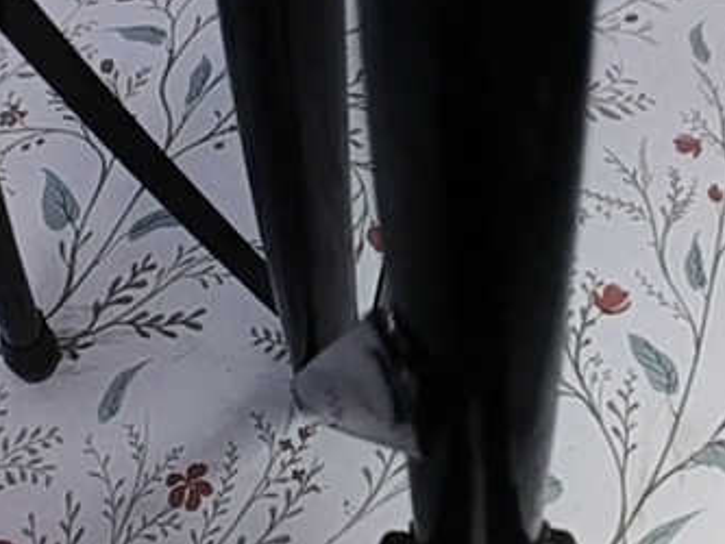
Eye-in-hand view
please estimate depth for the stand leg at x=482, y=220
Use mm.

I'd say 48 mm.

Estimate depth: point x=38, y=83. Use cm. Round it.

Roughly 30 cm.

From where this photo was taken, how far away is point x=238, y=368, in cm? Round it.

It's about 23 cm away.

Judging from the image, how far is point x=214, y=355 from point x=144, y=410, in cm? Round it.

Somewhere around 3 cm.

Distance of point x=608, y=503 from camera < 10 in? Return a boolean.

True

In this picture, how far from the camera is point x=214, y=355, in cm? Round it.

I'd say 23 cm.

